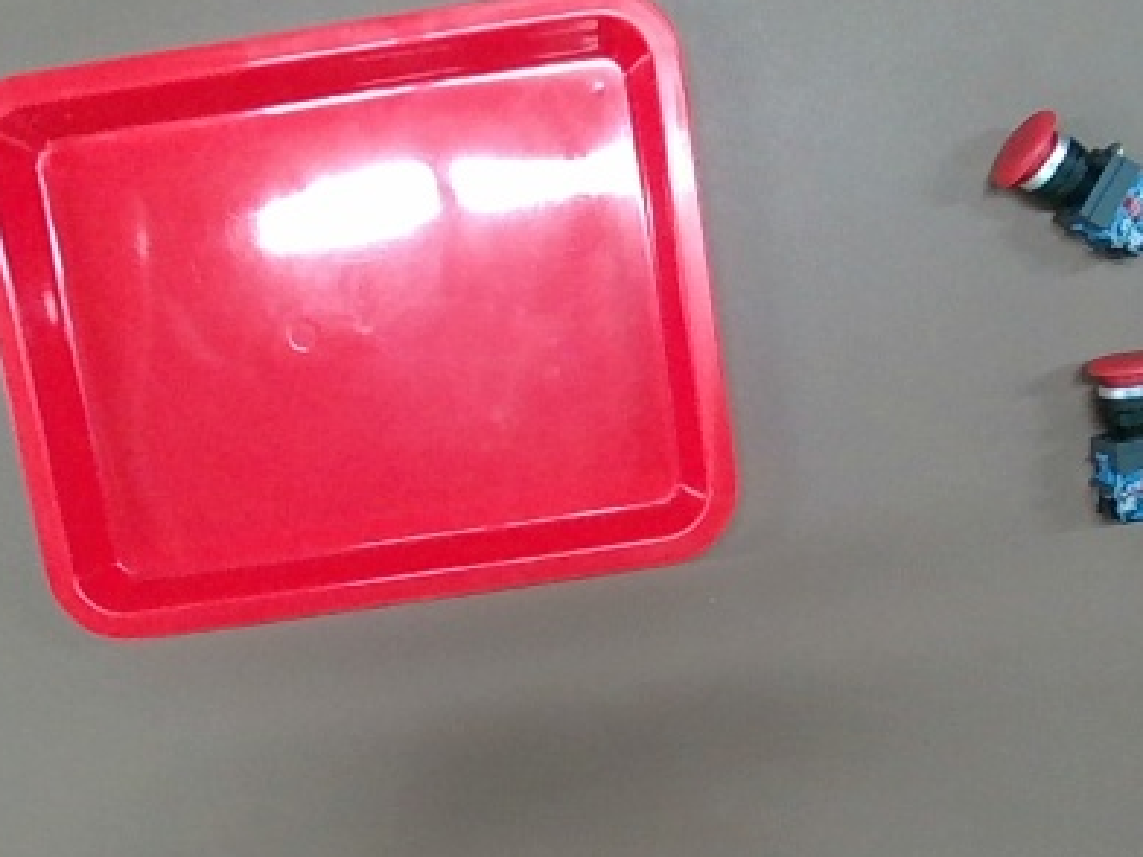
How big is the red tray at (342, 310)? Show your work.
True size: about 33.1 cm
Opposite edges: (2, 365), (709, 264)
Size in the image = sqrt((709 - 2)^2 + (365 - 264)^2) = 714 px
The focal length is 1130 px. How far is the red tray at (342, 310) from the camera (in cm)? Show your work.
Depth = focal length * true size / size in the image = 1130 * 33.1 / 714 = 52.4 cm
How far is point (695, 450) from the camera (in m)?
0.537
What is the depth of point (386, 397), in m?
0.552
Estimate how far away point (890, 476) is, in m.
0.559
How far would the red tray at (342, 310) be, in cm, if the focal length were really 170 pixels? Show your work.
Depth = focal length * true size / size in the image = 170 * 33.1 / 714 = 7.9 cm
